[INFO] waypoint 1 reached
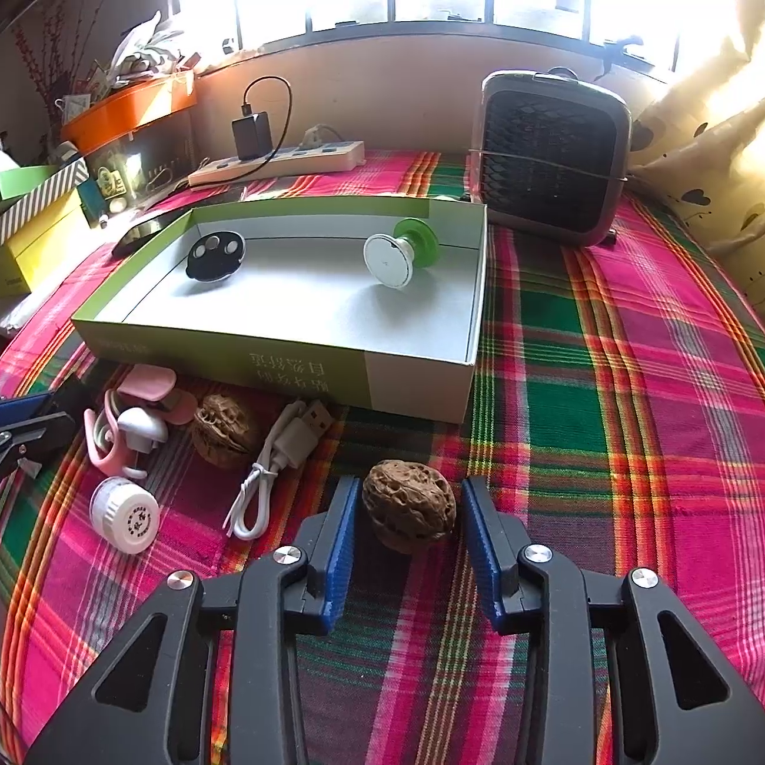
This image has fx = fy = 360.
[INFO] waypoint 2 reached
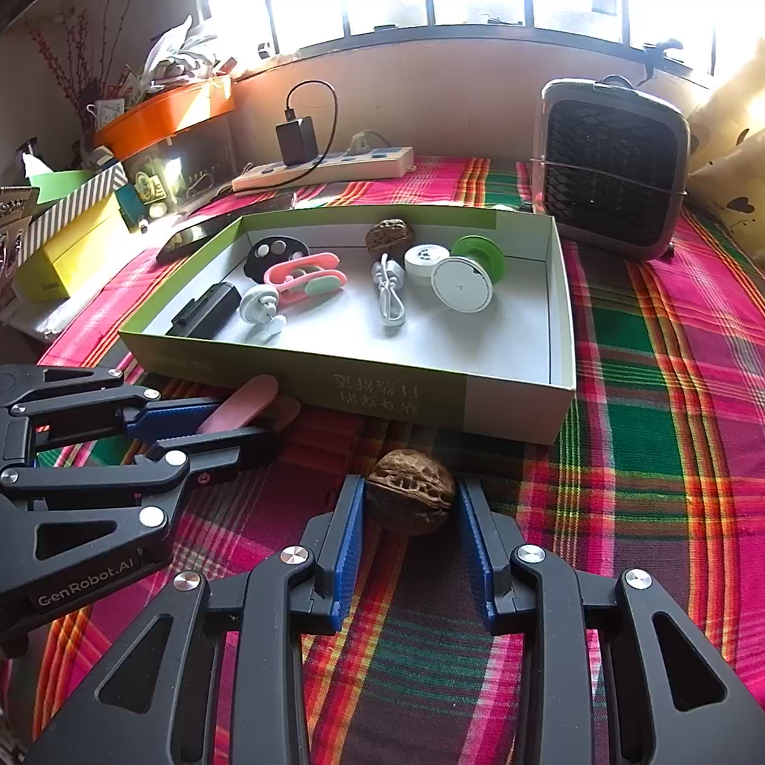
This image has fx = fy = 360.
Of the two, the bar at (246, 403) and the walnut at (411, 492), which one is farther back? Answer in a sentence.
The bar is further away.
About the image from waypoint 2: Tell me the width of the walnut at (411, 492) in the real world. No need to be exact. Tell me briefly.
roughly 3 cm
